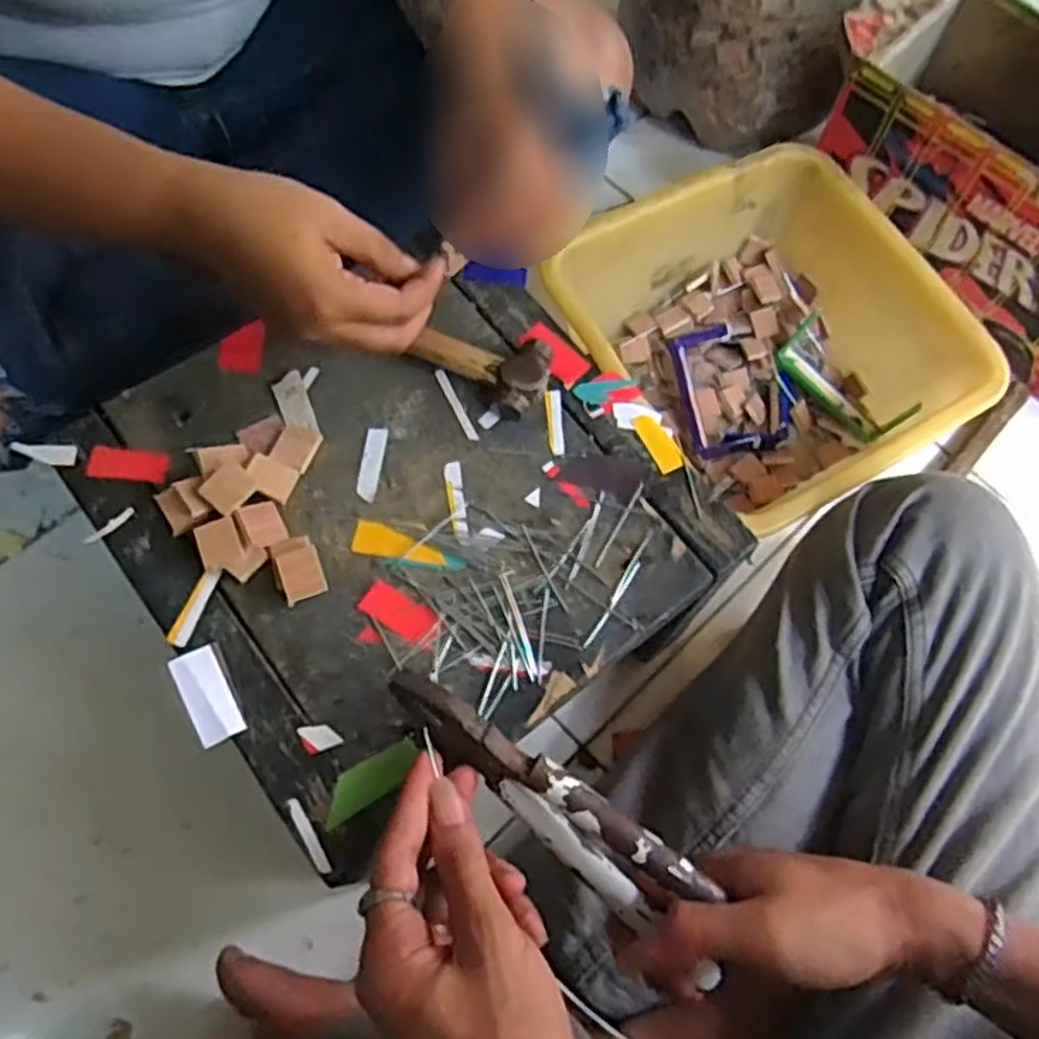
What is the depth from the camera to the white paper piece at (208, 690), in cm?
38.9
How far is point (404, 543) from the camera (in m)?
0.426
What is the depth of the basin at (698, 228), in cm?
65.7
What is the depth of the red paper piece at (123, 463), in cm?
43.8
